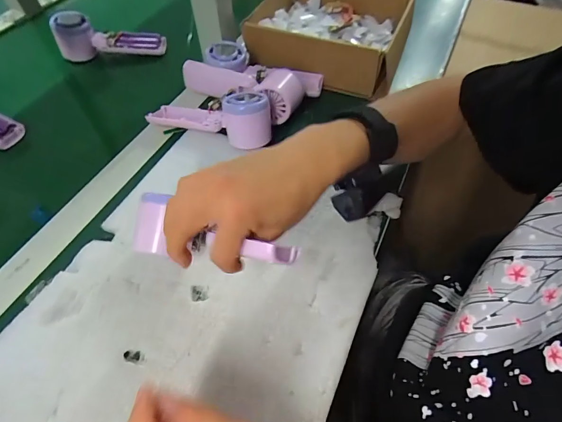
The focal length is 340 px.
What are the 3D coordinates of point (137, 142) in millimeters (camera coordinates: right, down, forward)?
(-184, -88, 441)

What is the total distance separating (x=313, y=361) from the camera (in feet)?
0.957

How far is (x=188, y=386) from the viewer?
28.0cm

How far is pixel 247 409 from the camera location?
26.9 centimetres

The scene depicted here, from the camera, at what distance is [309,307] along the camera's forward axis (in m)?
0.318

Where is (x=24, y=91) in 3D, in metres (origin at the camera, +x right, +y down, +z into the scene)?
(-0.415, -0.194, 0.557)

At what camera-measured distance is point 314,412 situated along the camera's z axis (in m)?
0.271

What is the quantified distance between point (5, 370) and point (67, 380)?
0.053 metres

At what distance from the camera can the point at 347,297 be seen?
1.051 ft

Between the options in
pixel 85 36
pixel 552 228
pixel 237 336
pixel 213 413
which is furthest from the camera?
pixel 85 36

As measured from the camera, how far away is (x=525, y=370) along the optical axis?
21.6cm

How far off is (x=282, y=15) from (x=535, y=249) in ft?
1.654

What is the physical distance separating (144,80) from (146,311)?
448mm

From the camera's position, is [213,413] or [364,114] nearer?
[213,413]

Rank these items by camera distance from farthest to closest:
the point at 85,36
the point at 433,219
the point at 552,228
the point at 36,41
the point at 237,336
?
the point at 433,219
the point at 36,41
the point at 85,36
the point at 237,336
the point at 552,228

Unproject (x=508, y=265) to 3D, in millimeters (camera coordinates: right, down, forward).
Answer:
(168, 40, 254)

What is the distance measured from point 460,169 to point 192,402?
723 millimetres

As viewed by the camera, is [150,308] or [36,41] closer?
[150,308]

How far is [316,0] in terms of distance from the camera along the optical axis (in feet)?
1.941

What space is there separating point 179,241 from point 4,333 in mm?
199

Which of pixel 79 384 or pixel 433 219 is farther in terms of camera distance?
pixel 433 219

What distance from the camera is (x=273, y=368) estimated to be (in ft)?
0.946

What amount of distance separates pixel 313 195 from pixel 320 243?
0.104 m
